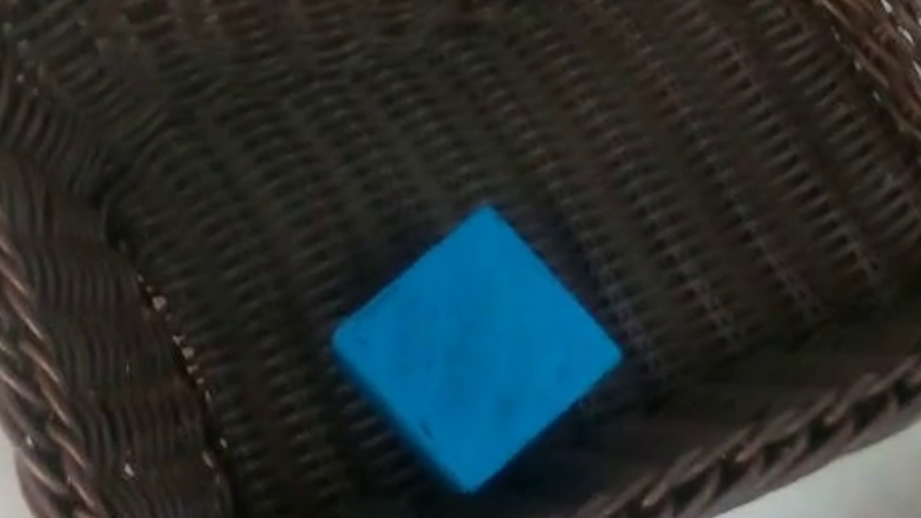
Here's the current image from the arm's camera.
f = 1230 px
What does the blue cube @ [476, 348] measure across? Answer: 2.0 inches.
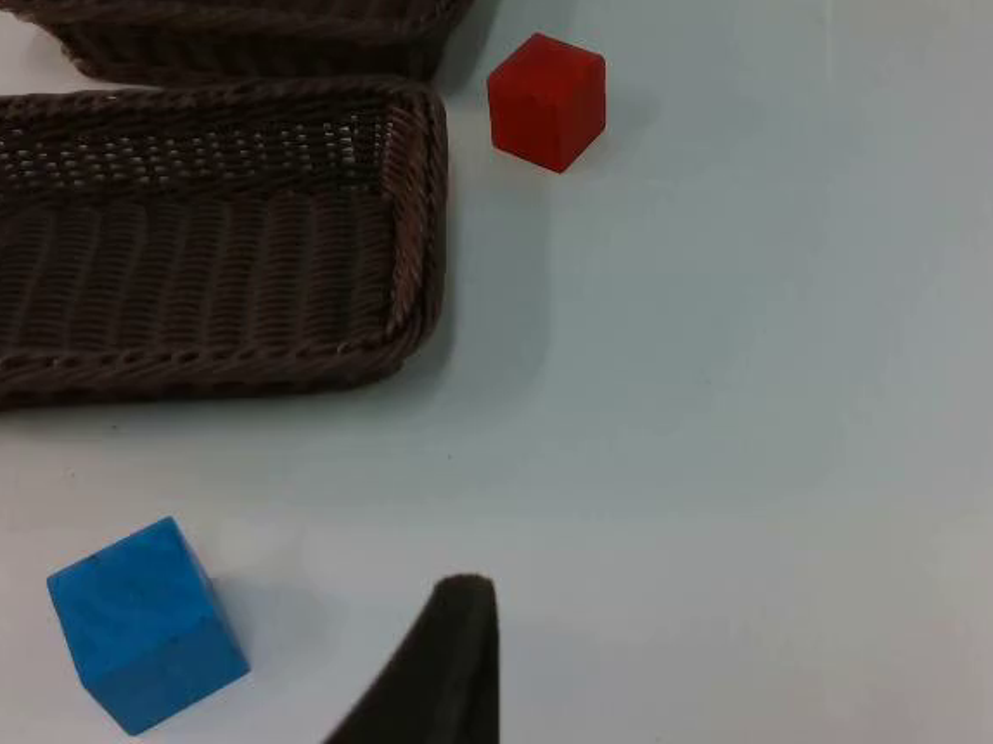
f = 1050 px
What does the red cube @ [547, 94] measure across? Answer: 2.8 inches.
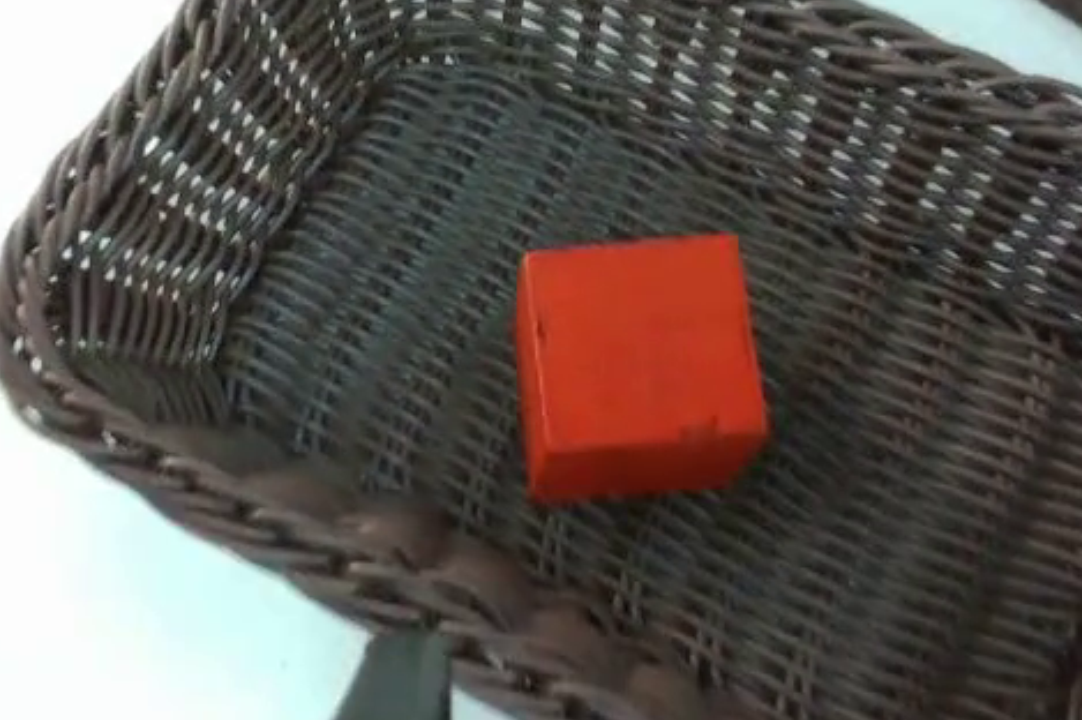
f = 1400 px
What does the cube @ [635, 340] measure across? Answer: 2.1 inches.
